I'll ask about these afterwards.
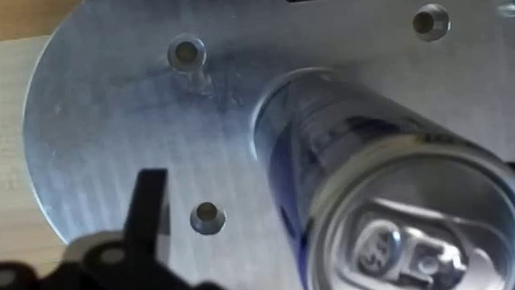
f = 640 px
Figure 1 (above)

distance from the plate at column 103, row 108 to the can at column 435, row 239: 15.9 centimetres
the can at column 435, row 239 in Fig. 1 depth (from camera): 13.5 centimetres
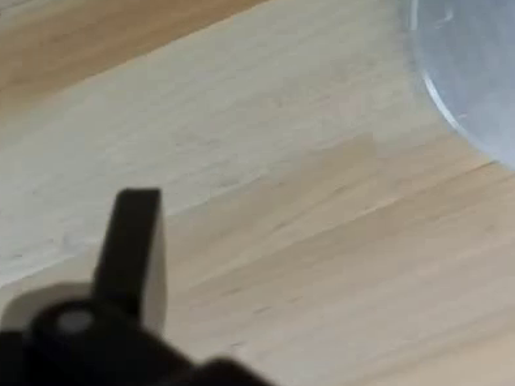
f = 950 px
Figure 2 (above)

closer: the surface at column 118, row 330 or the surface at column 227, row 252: the surface at column 118, row 330
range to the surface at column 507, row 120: 37.8 centimetres
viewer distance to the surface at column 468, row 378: 44.1 centimetres
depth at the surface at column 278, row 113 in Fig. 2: 39.1 centimetres
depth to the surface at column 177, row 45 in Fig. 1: 25.2 centimetres
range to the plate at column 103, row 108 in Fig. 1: 25.4 centimetres
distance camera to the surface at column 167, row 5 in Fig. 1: 24.8 centimetres
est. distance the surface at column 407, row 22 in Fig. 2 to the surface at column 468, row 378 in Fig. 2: 16.7 centimetres
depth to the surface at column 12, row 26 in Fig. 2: 37.1 centimetres
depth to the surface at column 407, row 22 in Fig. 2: 38.1 centimetres
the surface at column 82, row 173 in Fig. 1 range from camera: 25.9 centimetres
